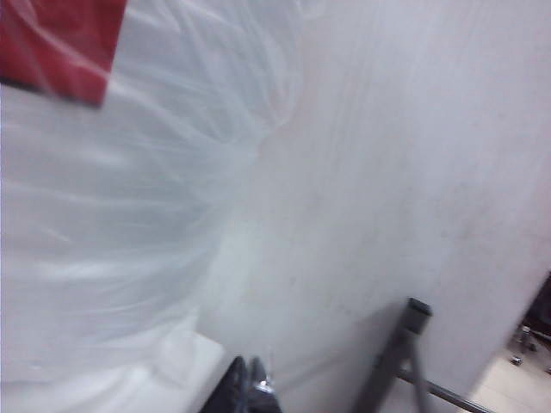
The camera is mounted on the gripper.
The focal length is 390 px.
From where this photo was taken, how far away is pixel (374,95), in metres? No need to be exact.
About 0.36 m

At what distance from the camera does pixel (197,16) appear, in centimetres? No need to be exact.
About 16 cm

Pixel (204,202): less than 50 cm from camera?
Yes

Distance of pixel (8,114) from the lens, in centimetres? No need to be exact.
About 15 cm

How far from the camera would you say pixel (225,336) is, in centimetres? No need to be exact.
About 44 cm

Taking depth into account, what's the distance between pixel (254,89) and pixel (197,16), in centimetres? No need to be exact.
About 5 cm

